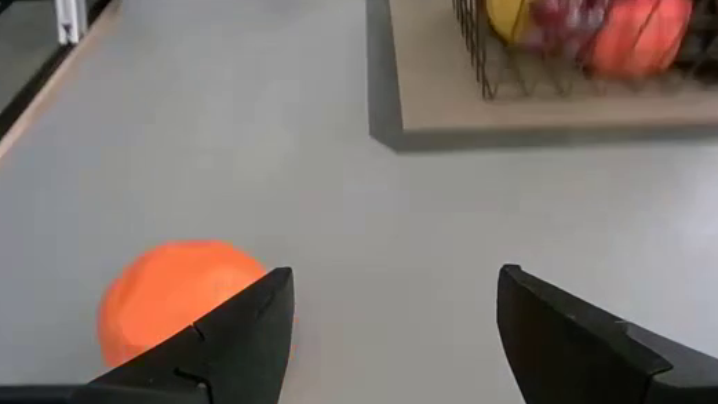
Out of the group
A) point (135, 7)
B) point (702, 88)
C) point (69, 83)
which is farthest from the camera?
point (135, 7)

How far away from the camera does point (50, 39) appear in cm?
46.0

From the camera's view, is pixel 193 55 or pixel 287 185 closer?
pixel 287 185

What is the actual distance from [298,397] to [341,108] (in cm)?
21.9

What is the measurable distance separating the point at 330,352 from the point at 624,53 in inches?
11.70

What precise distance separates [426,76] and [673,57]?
0.19 metres

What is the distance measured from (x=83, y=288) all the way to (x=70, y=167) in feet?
0.38

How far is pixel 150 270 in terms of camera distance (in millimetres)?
180

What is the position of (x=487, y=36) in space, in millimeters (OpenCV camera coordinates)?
(108, -139, 377)

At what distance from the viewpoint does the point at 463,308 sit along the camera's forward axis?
0.23 m

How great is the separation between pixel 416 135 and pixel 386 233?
0.09 metres

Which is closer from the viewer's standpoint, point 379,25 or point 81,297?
point 81,297

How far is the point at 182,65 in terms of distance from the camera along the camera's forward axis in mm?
407

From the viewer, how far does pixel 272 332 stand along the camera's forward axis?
0.278ft

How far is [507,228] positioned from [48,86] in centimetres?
40.6

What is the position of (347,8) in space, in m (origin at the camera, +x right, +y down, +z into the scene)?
(-0.011, -0.196, 0.459)

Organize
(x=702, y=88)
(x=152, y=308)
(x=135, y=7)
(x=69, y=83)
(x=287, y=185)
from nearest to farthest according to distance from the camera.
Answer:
(x=152, y=308), (x=287, y=185), (x=702, y=88), (x=69, y=83), (x=135, y=7)

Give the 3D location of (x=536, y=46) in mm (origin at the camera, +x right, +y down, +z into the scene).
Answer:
(126, -110, 316)

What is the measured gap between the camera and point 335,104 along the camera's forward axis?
35.7cm

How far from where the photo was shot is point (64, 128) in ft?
1.17

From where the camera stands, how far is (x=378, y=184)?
11.69 inches

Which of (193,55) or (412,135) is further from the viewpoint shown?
(193,55)

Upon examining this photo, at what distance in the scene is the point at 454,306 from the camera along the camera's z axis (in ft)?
0.77
